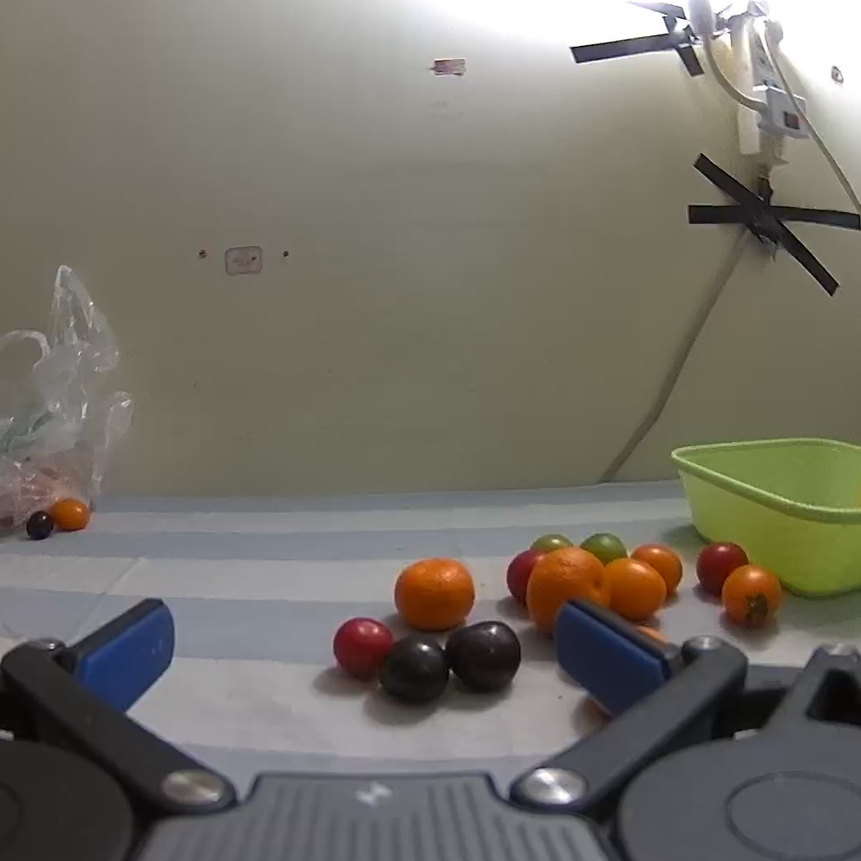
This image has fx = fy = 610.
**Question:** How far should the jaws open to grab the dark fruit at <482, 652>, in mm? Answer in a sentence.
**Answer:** The true width of the dark fruit at <482, 652> is 30 mm.

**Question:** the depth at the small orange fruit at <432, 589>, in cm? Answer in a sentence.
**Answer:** The small orange fruit at <432, 589> sits 28.2 cm from the camera.

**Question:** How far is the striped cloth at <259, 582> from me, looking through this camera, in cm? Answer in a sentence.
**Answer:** The striped cloth at <259, 582> is at a depth of 35.9 cm.

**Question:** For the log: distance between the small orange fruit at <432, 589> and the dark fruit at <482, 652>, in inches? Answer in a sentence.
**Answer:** In the real scene, the small orange fruit at <432, 589> and the dark fruit at <482, 652> are separated by 2.1 in, point to point.

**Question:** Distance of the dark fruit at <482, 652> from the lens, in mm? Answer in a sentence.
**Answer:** From where the picture was taken, the dark fruit at <482, 652> is about 234 mm away.

